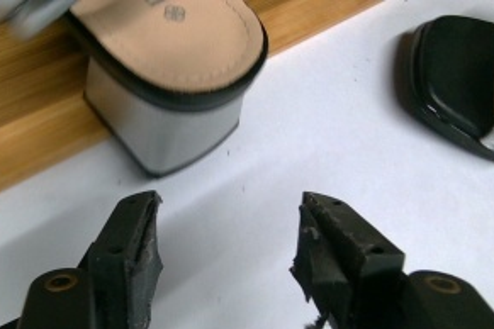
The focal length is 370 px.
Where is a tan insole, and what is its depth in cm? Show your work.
Location: (187, 43)
Edges: (102, 45), (262, 45)
Apparent span = 262 − 102 = 160 px
Real span ≈ 5.0 cm
Distance from the camera = focal length × real span / apparent span = 370 × 5.0 / 160 = 11.6 cm
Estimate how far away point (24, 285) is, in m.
0.138
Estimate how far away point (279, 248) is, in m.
0.165
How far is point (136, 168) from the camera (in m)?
0.162
